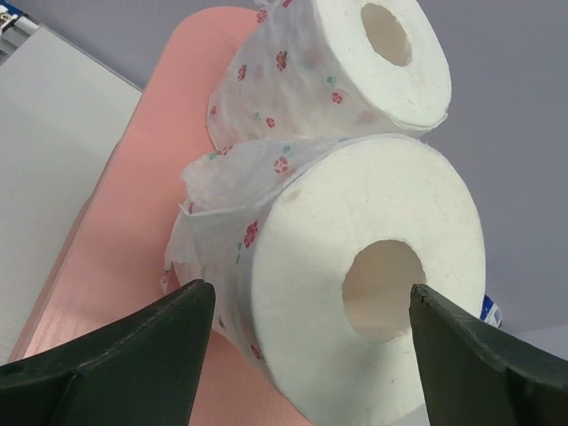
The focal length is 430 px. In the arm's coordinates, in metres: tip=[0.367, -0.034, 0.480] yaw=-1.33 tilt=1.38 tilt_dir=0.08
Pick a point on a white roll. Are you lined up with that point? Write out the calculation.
White roll: at (336, 74)
Going straight down, the gripper lands at: (309, 290)
Offset right in the picture ≈ 0.010 m
Offset up in the picture ≈ 0.107 m
Picture right, in the arm's axes = (cos(yaw), sin(yaw)) = (cos(-1.33), sin(-1.33)) = (0.238, -0.971)
Picture up, in the arm's axes = (-sin(yaw), cos(yaw)) = (0.971, 0.238)
Move = offset right × picture right + offset up × picture up = 0.010 × (0.238, -0.971) + 0.107 × (0.971, 0.238) = (0.106, 0.016) m
New position = tip + move = (0.367, -0.034) + (0.106, 0.016) = (0.473, -0.018) m
Length of the move = √(0.106² + 0.016²) = 0.107 m
Lined up (within 0.02 m)? 0.107 ≥ 0.02, so no
